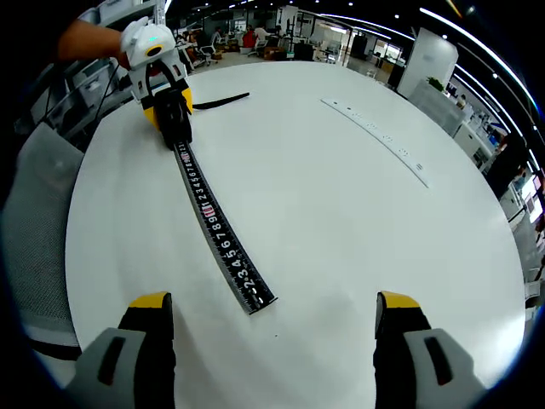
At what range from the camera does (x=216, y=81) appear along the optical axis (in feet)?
1.305

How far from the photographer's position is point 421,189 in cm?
22.7

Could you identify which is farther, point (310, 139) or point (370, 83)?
point (370, 83)

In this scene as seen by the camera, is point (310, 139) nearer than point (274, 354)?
No

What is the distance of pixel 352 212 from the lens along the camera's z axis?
0.190 m

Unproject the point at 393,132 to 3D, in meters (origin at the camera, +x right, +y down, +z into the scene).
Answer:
(0.271, -0.181, 0.316)

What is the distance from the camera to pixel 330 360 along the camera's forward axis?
10.9 centimetres

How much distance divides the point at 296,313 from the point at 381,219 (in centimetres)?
14.4

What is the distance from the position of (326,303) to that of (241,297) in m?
0.073

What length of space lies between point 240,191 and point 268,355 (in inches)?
6.50

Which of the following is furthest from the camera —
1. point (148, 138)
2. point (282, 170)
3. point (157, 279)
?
point (148, 138)

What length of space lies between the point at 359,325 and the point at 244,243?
0.134 m

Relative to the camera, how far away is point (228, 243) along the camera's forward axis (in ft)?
0.496

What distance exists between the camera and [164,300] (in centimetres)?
8.6

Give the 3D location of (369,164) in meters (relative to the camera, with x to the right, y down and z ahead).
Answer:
(0.142, -0.072, 0.239)

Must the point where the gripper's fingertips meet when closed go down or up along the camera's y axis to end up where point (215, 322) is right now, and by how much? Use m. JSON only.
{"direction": "down", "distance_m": 0.030}

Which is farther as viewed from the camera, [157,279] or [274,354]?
[157,279]

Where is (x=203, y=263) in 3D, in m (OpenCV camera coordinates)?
(-0.065, 0.047, 0.149)

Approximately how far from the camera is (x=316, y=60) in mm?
3431

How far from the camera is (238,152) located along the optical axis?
0.227 m

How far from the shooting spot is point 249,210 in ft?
0.598

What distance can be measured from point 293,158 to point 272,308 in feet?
0.583

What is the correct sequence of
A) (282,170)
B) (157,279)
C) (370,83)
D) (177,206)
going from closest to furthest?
1. (157,279)
2. (177,206)
3. (282,170)
4. (370,83)

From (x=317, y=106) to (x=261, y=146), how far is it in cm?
19.6

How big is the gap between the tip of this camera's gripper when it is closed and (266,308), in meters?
0.023

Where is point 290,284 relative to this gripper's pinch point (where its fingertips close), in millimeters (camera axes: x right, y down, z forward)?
(9, 1, 21)

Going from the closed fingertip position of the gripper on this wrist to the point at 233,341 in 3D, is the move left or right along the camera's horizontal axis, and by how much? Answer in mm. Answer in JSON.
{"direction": "left", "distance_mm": 38}
